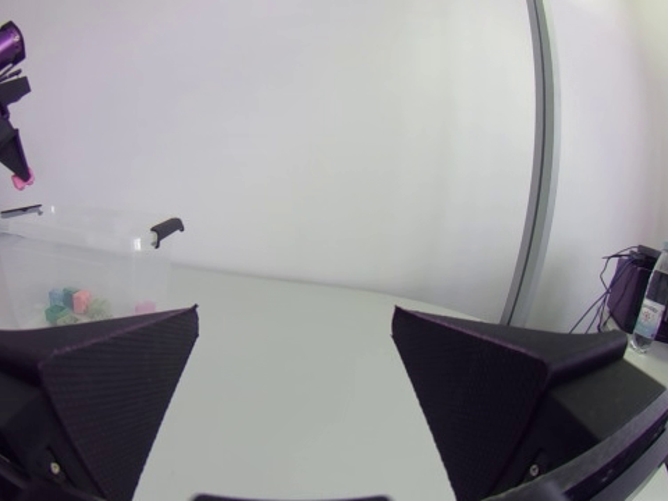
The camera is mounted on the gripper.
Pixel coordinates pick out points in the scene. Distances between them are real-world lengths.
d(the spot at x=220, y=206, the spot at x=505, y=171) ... 82 centimeters.
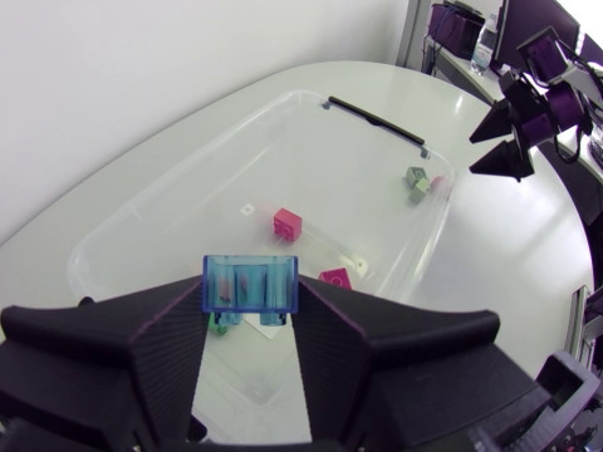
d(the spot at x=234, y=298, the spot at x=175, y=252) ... 16 centimeters.
